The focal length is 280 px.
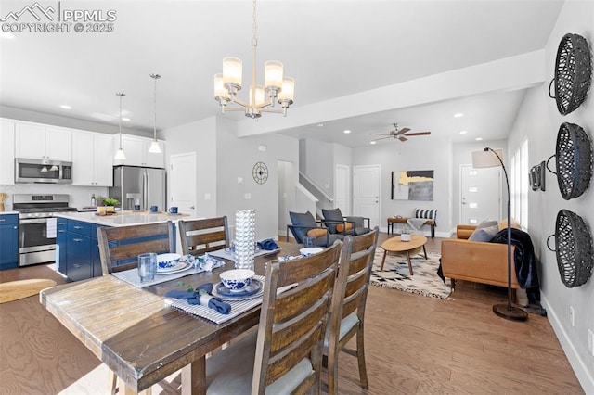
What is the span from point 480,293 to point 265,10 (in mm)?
3813

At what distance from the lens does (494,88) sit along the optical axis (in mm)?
3076

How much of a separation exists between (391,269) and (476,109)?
3155mm

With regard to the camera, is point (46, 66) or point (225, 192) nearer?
point (46, 66)

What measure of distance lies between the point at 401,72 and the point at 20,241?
605 cm

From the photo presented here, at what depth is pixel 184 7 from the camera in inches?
87.1

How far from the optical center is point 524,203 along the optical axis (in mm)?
4191

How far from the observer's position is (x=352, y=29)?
2.51 m

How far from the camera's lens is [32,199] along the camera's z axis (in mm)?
4824

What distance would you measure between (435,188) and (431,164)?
0.68 metres

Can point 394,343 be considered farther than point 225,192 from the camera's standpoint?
No

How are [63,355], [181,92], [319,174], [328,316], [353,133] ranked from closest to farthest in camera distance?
[328,316], [63,355], [181,92], [353,133], [319,174]

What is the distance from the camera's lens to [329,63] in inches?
124

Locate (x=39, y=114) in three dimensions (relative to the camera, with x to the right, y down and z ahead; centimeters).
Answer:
(-463, -149, 497)

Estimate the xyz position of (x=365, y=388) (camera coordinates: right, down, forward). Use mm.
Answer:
(425, 1195, 1724)

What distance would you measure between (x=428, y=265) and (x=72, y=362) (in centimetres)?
452

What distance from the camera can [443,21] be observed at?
241 centimetres

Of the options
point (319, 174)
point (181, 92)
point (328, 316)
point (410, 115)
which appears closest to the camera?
point (328, 316)

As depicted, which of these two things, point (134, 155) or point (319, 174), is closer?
point (134, 155)

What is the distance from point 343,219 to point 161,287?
5.15 meters

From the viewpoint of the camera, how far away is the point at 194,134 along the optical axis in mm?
5629

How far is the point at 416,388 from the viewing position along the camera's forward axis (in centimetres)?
175

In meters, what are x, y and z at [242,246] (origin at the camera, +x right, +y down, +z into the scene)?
(-0.31, 0.28, 1.58)
